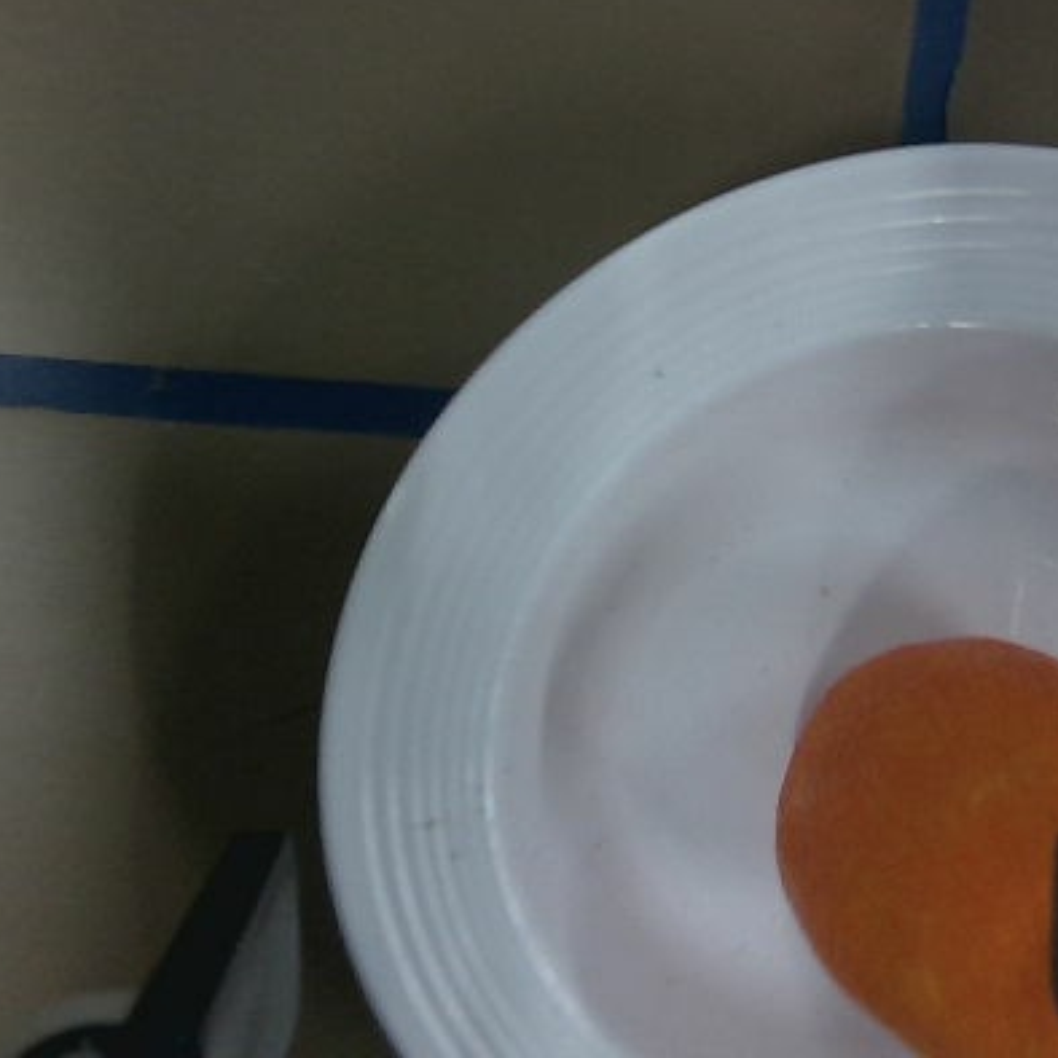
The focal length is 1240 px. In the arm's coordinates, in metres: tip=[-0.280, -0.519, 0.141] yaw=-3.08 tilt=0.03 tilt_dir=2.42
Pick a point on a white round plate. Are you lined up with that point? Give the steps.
White round plate: at (549, 763)
Going straight down, the gripper lands at: (618, 629)
Gap right in the picture ≈ -0.015 m
Gap up in the picture ≈ -0.027 m
Picture right, in the arm's axes = (cos(yaw), sin(yaw)) = (cos(-3.08), sin(-3.08)) = (-0.998, -0.062)
Picture up, in the arm's axes = (-sin(yaw), cos(yaw)) = (0.062, -0.998)
Move = gap right · picture right + gap up · picture up = -0.015 · (-0.998, -0.062) + (-0.027) · (0.062, -0.998) = (0.013, 0.028) m
Target = tip + move = (-0.280, -0.519) + (0.013, 0.028) = (-0.267, -0.491) m
Length of the move = √(0.013² + 0.028²) = 0.031 m
Lined up (within 0.02 m)? 0.031 ≥ 0.02, so no
